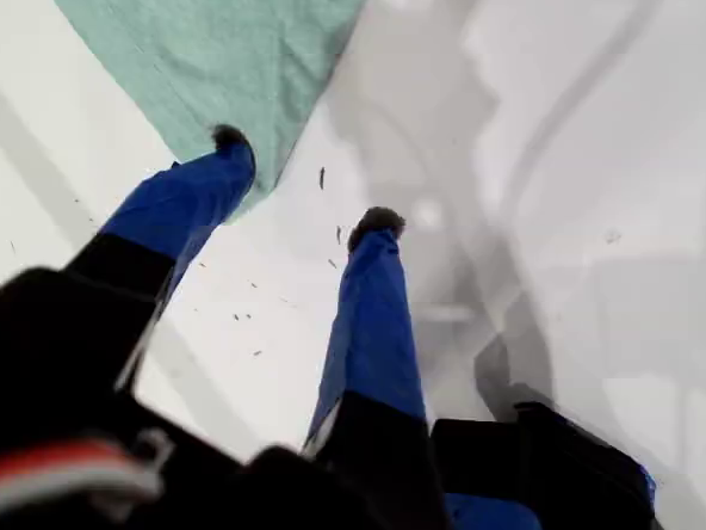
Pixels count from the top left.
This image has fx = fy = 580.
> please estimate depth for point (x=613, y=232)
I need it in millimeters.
Maybe 251 mm.
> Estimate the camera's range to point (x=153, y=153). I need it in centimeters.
I'd estimate 31.9 cm.
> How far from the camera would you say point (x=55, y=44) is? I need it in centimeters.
Its depth is about 31.4 cm.
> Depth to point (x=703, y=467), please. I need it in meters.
About 0.277 m from the camera.
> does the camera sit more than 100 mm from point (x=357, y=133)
yes
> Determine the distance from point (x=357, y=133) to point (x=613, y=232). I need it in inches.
It's about 4.8 in.
